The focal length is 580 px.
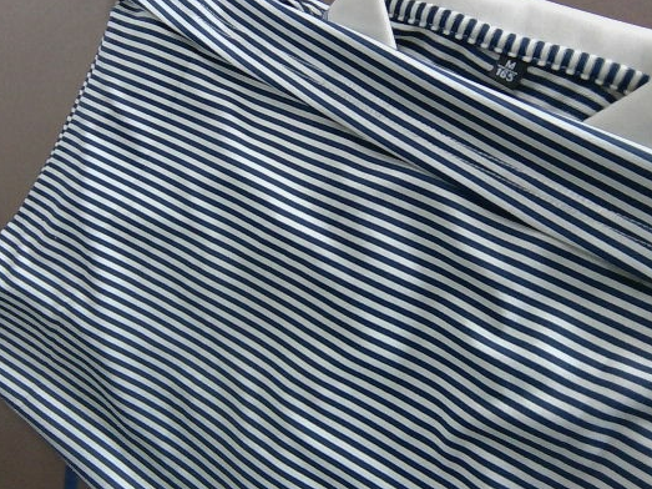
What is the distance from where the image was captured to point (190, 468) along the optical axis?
30.0 cm

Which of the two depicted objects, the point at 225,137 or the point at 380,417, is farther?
the point at 225,137

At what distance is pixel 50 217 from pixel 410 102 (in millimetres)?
221

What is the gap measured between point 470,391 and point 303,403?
8.0cm

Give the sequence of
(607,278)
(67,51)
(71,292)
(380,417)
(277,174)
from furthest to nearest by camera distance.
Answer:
(67,51) → (71,292) → (277,174) → (380,417) → (607,278)

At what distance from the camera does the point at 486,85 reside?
268 mm

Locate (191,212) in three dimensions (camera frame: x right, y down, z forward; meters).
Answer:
(-0.073, -0.017, 0.310)

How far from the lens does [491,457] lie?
25.0 centimetres

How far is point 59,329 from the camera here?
329 millimetres

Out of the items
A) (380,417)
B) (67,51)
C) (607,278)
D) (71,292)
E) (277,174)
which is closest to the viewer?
(607,278)

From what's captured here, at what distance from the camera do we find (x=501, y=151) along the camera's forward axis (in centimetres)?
25.2

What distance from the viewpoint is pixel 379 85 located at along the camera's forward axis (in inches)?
10.72

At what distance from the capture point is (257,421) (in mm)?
287

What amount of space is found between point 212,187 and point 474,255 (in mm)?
139

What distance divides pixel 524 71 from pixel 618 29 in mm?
42

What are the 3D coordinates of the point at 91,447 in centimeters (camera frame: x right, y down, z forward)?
(-12.6, 10.9, 31.3)

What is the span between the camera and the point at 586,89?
0.837 ft

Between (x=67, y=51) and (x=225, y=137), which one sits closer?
(x=225, y=137)

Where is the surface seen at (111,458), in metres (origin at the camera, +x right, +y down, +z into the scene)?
(-0.114, 0.114, 0.310)

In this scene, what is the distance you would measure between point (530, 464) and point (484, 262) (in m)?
0.09

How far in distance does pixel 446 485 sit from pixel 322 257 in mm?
116

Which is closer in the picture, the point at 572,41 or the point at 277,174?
the point at 572,41

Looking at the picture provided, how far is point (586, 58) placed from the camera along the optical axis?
0.25 meters
